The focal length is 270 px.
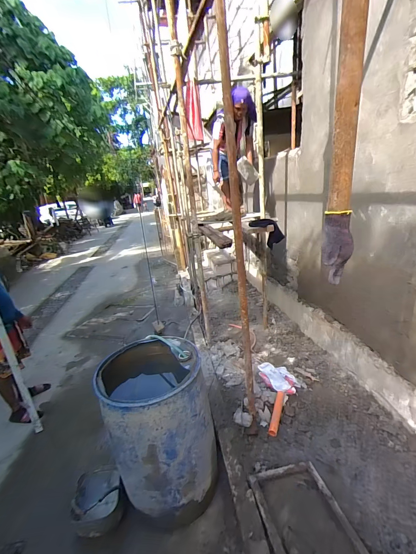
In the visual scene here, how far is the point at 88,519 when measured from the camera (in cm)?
129.7

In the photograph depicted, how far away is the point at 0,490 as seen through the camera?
1579mm

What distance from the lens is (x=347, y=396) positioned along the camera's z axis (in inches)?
74.61

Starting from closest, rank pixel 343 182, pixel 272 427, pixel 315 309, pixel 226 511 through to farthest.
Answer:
pixel 343 182 → pixel 226 511 → pixel 272 427 → pixel 315 309

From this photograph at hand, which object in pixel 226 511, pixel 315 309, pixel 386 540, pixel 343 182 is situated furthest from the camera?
pixel 315 309

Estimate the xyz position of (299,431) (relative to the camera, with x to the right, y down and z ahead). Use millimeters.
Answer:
(576, 980, 1709)

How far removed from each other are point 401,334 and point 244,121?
2.051 metres

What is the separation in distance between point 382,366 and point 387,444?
44.5 cm

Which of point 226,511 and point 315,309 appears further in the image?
point 315,309

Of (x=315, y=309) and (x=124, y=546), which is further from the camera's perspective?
(x=315, y=309)

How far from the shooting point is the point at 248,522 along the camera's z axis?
4.221 feet

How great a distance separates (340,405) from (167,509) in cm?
124.5

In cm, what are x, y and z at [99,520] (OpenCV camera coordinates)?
(-53.4, 119.8, 132.9)

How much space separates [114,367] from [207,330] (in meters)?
1.278

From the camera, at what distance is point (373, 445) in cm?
156.8

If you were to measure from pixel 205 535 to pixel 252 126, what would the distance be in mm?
2872

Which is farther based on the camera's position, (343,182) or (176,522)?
(176,522)

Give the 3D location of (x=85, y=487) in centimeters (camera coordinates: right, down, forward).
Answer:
(-67.2, 115.2, 147.9)

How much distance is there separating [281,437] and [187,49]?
2.575 metres

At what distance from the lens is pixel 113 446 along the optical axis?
1218 mm

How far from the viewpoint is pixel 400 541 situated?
1180 mm

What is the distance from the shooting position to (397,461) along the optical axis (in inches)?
58.17

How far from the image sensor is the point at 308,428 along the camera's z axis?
5.634 ft
